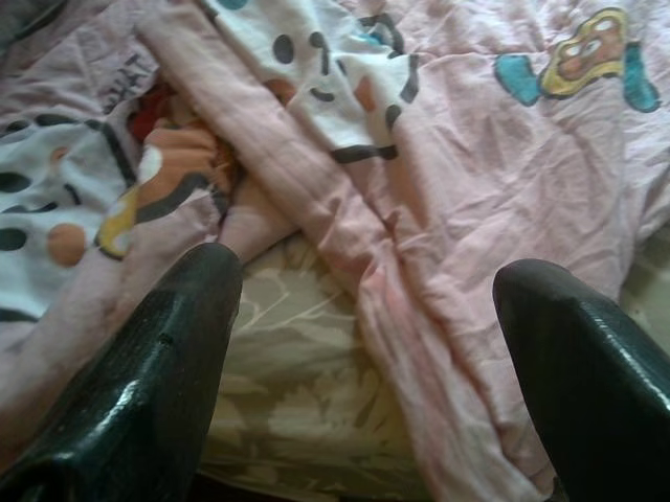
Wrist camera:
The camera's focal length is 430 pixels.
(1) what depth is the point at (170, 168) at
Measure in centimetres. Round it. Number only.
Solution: 27
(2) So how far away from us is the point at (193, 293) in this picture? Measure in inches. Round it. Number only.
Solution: 3
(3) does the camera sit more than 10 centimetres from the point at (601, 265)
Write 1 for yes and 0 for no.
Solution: 1
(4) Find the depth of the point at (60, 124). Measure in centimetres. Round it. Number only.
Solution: 35
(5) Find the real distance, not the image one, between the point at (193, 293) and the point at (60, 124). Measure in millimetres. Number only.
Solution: 360
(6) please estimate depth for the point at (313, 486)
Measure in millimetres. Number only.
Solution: 380
